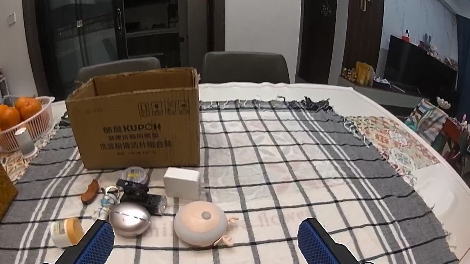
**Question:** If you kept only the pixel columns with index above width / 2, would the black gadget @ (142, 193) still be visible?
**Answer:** No.

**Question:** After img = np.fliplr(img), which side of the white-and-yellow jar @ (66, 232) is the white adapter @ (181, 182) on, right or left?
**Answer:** Left.

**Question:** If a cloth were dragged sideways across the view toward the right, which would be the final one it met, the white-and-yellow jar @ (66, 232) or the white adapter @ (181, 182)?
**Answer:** The white adapter.

